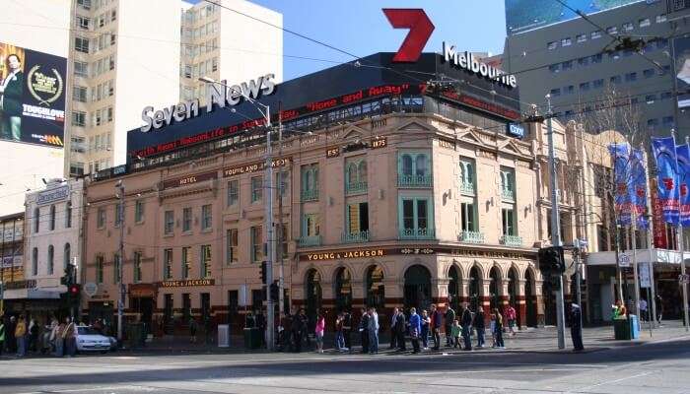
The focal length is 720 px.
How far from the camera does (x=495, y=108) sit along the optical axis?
43188 millimetres

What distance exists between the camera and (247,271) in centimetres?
4203

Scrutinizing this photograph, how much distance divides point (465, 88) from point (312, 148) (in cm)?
964

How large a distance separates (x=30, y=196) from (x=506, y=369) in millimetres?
48693

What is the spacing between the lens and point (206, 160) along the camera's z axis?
149 ft

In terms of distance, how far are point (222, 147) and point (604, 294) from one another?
28137mm

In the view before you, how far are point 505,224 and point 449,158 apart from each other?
21.1 feet

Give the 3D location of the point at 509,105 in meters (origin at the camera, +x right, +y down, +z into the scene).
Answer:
(10.39, -5.77, 45.50)

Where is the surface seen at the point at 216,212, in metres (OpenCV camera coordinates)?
(-7.92, 0.94, 44.25)

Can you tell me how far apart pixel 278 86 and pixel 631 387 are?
34.8 meters

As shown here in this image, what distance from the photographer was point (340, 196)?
38.1 m

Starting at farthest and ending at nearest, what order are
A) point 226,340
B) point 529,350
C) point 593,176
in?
point 593,176, point 226,340, point 529,350

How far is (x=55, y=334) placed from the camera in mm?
30844

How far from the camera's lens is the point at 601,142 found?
48750 mm

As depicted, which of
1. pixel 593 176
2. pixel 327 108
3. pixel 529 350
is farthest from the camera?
pixel 593 176

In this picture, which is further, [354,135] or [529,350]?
[354,135]

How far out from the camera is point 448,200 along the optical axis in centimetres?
3722

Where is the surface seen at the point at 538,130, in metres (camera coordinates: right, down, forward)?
(12.22, -4.20, 45.34)

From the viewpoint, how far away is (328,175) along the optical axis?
38.7 m

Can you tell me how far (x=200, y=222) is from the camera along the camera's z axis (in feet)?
148

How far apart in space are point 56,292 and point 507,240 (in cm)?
3077

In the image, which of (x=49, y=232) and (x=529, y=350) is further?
(x=49, y=232)

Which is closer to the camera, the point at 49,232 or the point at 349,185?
the point at 349,185
